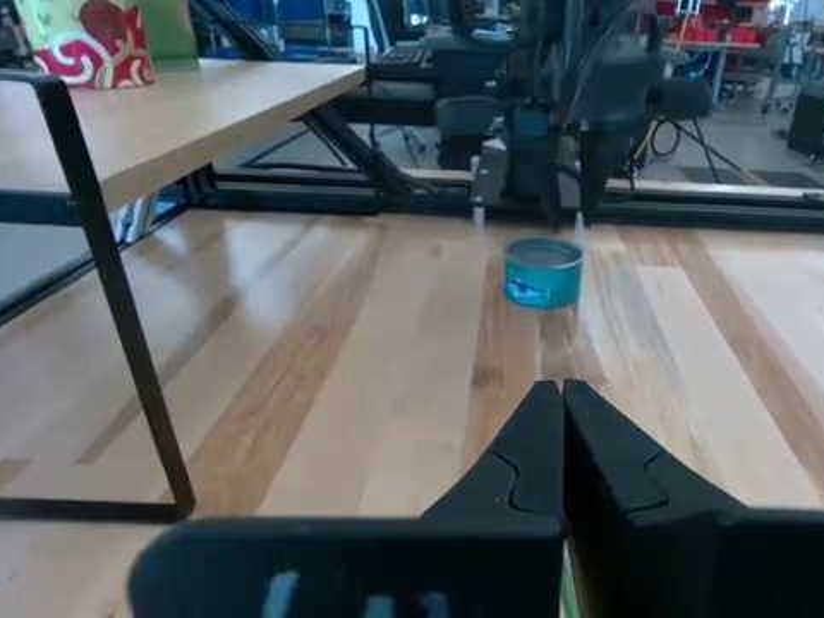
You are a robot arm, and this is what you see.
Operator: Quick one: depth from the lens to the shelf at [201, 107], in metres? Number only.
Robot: 0.306
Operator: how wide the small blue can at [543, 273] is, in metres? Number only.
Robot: 0.061
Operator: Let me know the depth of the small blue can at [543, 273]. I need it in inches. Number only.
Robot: 16.7
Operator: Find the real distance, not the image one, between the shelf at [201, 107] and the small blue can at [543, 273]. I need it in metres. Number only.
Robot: 0.247
